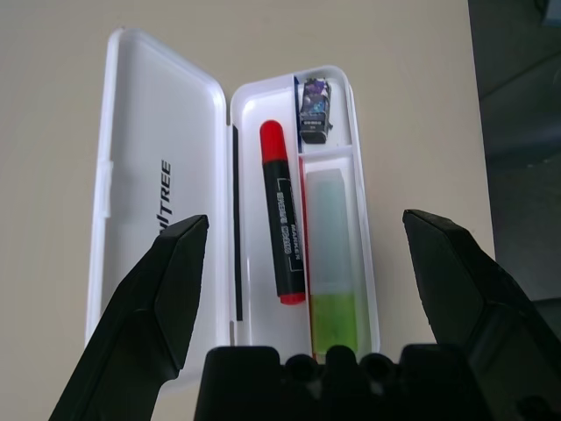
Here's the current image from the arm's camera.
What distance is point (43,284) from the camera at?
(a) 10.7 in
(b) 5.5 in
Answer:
(a) 10.7 in
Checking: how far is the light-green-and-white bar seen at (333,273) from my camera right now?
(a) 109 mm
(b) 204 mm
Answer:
(b) 204 mm
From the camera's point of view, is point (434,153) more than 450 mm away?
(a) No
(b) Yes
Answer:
(a) No
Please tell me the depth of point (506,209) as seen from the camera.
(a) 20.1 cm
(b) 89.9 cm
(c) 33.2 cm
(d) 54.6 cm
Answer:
(b) 89.9 cm
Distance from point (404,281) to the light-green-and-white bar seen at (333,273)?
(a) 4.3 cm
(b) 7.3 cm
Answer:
(a) 4.3 cm
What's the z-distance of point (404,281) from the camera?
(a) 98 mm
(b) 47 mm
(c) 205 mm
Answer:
(c) 205 mm
